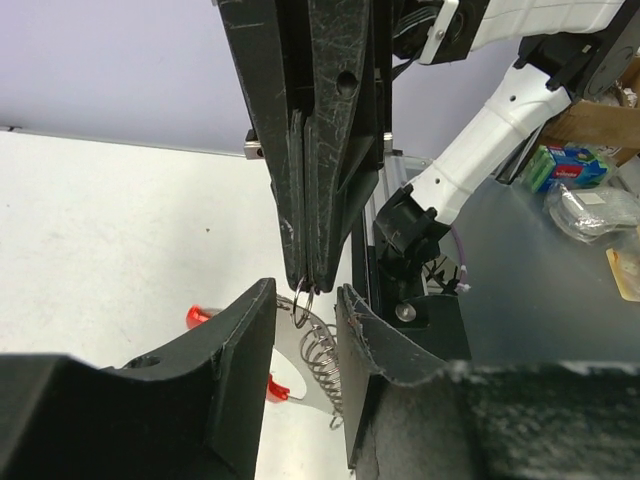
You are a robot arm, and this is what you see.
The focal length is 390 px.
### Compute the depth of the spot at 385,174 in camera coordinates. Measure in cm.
77.0

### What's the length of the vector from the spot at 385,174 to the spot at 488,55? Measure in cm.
26.5

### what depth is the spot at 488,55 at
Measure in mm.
660

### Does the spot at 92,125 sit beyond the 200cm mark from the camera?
no

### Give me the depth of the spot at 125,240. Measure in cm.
59.7

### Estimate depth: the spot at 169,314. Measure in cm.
52.8

